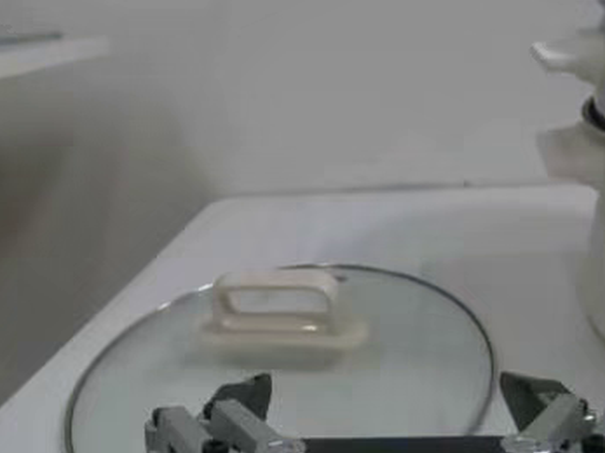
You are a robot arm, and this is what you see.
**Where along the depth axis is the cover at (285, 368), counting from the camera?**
About 0.39 metres from the camera.

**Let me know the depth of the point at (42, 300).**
Somewhere near 0.87 metres.

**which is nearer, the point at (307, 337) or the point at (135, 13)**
Going with the point at (307, 337).

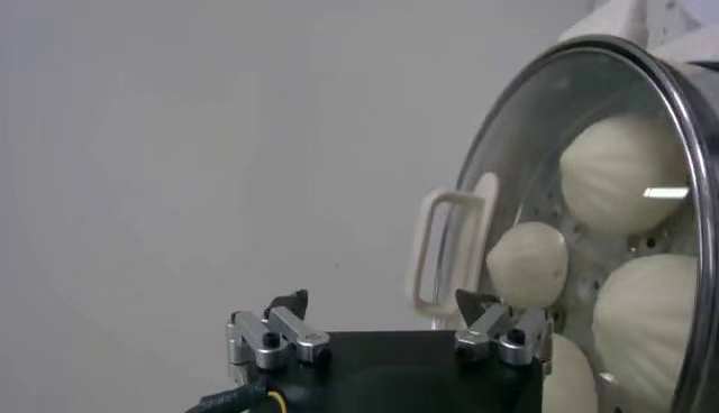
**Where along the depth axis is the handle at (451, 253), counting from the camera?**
About 0.37 metres from the camera.

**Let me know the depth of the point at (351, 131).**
Somewhere near 0.55 metres.

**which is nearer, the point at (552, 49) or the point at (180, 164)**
Going with the point at (552, 49).

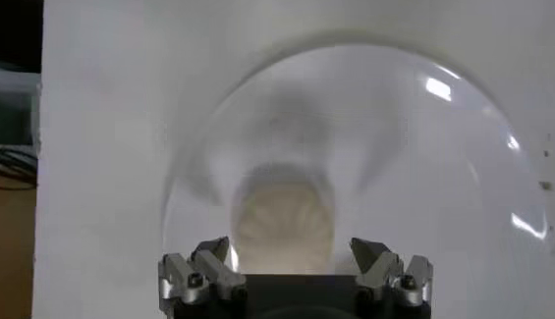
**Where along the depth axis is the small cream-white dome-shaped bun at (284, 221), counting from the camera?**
About 0.27 metres from the camera.

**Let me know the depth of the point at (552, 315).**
Somewhere near 0.29 metres.

